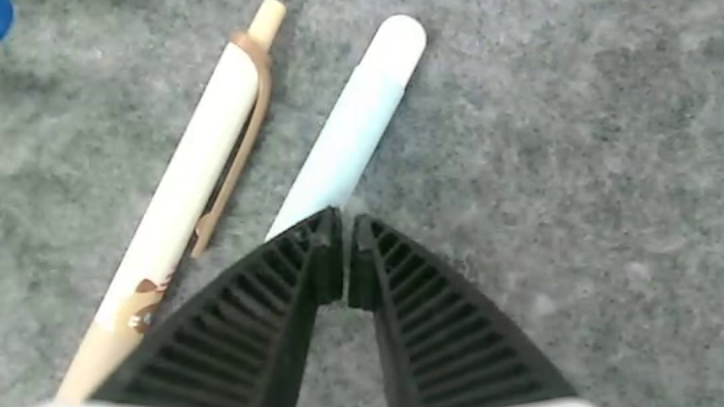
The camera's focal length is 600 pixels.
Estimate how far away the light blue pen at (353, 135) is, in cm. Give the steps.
Physical size ≈ 1.2 cm
Edge pixels: (325, 121), (375, 147)
Size in pixels = √((375 - 325)² + (147 - 121)²) = 56 px
Depth = focal length × physical size / size in pixels = 600 × 1.2 / 56 = 12.9 cm
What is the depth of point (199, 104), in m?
0.132
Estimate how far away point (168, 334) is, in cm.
9.0
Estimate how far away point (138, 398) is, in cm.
7.7
